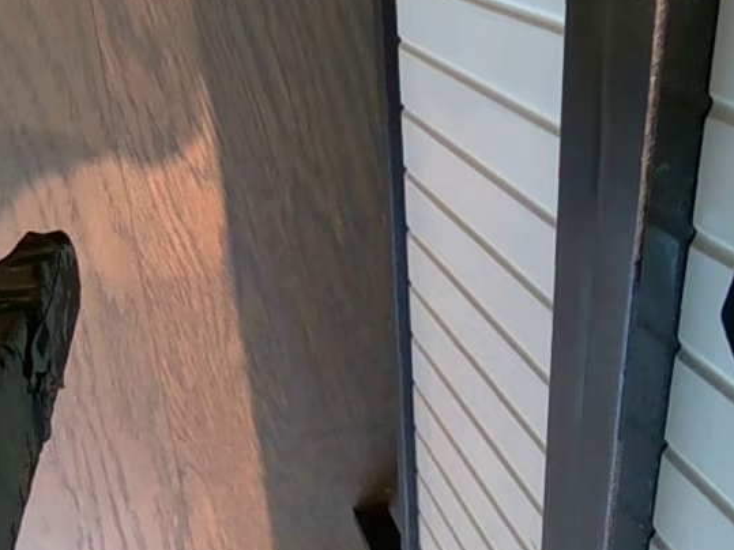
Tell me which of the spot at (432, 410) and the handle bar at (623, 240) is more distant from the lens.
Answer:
spot at (432, 410)
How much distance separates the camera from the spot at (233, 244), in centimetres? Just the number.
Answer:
41.5
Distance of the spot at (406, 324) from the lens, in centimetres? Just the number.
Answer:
32.8
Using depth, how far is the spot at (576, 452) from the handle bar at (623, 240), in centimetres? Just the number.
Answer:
5.3
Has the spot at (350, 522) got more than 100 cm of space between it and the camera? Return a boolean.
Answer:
False
